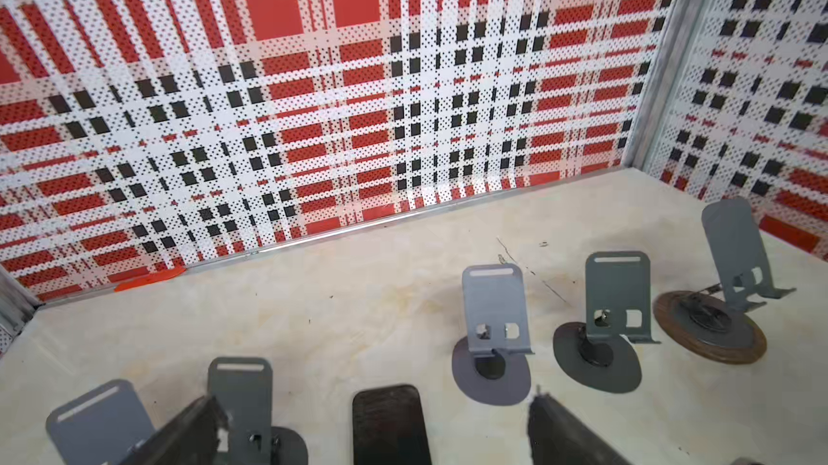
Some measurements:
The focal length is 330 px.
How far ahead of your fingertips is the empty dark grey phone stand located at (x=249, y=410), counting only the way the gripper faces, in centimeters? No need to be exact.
about 11 cm
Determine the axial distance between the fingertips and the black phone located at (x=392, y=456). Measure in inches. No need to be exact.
about 5 in
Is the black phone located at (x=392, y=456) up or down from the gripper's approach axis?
down
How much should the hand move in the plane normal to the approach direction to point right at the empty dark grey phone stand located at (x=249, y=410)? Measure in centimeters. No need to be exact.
left 10 cm, then down 15 cm
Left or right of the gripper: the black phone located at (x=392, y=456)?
right
